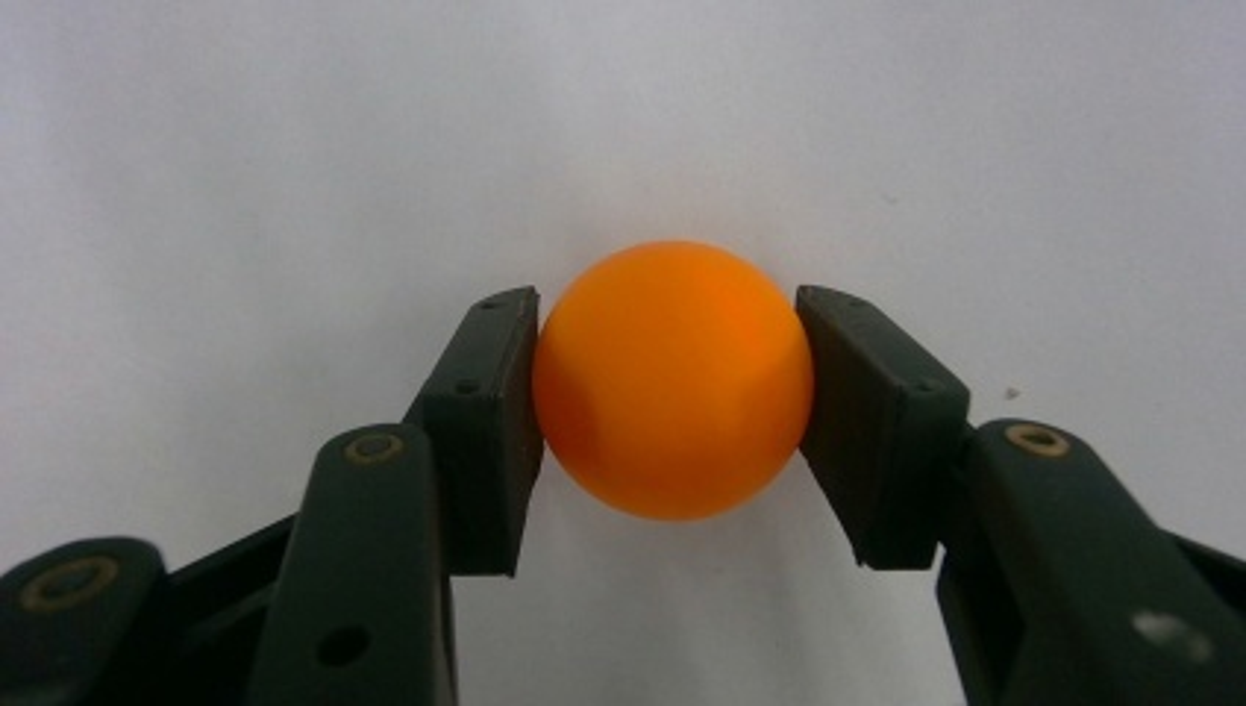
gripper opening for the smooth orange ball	4.0cm.
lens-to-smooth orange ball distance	8.7cm.
